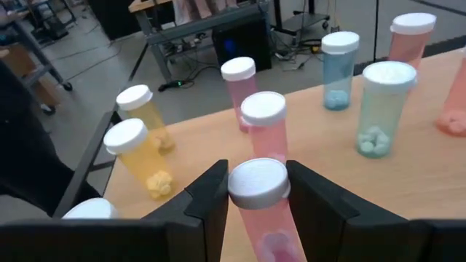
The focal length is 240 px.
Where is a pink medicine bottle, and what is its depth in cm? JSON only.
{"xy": [413, 25], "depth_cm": 17.3}
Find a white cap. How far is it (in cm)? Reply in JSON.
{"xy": [259, 188], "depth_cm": 9.2}
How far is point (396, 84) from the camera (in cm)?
12.9
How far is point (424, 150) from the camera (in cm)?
16.1
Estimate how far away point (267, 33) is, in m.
2.138
